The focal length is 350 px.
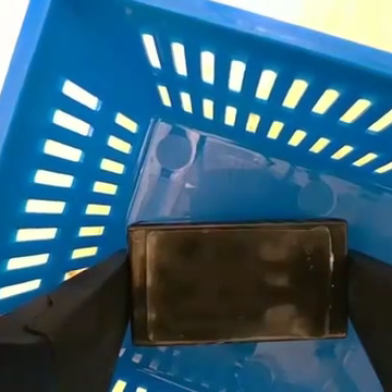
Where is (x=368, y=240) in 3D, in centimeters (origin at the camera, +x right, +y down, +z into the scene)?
(6.3, 1.6, 12.7)

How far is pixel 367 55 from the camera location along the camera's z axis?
7.4 centimetres

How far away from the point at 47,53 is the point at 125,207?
0.218ft

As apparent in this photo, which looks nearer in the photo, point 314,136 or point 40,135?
point 40,135

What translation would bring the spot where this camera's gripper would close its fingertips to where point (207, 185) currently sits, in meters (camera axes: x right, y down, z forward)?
(-0.008, -0.024, 0.023)

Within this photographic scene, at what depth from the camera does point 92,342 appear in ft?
0.249

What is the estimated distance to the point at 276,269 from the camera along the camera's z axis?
0.094 m

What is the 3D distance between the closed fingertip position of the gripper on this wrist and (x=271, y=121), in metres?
0.045

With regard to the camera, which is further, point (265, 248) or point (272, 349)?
point (272, 349)

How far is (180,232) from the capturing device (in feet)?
0.312

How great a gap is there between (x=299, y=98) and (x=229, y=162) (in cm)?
4.3

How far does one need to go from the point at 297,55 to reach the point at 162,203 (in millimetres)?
74

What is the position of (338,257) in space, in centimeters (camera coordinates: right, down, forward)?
(3.9, 1.7, 9.5)

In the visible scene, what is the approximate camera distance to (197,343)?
9.6 centimetres

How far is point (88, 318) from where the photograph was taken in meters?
0.074

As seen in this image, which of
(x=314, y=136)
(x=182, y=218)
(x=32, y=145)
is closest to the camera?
(x=32, y=145)

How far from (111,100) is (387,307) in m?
0.092

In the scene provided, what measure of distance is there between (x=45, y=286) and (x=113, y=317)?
29 mm

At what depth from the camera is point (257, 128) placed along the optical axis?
0.118 m

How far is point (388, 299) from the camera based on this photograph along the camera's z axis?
8.0 cm

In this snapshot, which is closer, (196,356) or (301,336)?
(301,336)

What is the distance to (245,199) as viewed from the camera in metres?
0.131

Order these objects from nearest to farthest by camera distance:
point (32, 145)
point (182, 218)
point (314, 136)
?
point (32, 145)
point (314, 136)
point (182, 218)

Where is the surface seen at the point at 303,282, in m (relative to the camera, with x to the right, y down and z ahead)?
(0.029, 0.024, 0.095)

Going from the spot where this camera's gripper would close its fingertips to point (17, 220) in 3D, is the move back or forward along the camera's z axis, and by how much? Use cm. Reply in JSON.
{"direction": "back", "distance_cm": 2.4}

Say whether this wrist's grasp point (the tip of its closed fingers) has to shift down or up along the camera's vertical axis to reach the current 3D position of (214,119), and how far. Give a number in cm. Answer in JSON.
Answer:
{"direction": "up", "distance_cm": 4.7}

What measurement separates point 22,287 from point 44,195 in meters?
0.026
